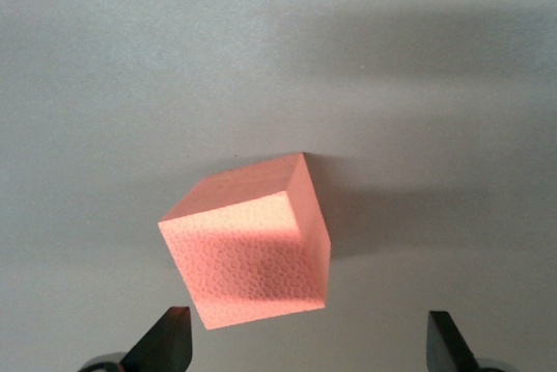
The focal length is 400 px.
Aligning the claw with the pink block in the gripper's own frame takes 2.9 cm to the left and 3.4 cm up.
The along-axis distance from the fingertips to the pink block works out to 1.8 cm.
